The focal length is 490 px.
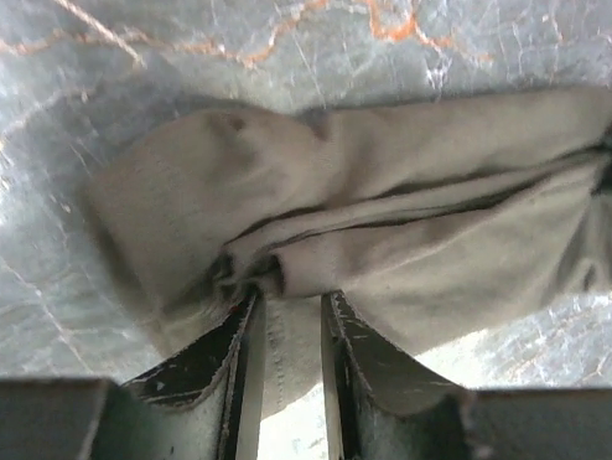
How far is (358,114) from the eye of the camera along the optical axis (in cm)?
14.9

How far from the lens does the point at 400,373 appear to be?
0.08 metres

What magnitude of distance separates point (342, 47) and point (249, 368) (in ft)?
0.31

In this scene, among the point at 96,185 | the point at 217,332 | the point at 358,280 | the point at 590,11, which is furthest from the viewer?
the point at 590,11

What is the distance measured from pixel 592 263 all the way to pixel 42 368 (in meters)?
0.21

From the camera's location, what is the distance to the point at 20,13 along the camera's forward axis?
107 mm

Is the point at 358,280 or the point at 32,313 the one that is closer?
the point at 32,313

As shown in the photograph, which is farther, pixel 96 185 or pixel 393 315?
pixel 393 315

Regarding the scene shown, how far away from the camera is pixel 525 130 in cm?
17.1

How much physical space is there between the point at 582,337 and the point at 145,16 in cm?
25.5

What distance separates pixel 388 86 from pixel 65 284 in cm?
11.2

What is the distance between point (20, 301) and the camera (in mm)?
127

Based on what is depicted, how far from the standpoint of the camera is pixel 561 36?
0.18 m

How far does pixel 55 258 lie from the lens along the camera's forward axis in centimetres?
12.8

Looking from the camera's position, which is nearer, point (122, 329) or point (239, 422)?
point (239, 422)

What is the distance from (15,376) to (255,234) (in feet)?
0.26

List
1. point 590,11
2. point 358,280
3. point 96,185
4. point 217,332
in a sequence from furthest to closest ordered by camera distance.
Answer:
point 590,11 → point 358,280 → point 96,185 → point 217,332

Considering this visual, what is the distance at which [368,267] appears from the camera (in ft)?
0.50

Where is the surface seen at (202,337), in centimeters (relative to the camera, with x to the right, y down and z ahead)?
(-2.1, 2.2, 10.0)

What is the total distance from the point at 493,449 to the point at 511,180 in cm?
15.6

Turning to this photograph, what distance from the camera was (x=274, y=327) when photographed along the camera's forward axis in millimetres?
153

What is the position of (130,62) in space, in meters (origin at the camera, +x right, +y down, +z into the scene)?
(-0.044, -0.042, 0.120)

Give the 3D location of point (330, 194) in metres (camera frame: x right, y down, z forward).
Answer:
(0.007, -0.011, 0.148)
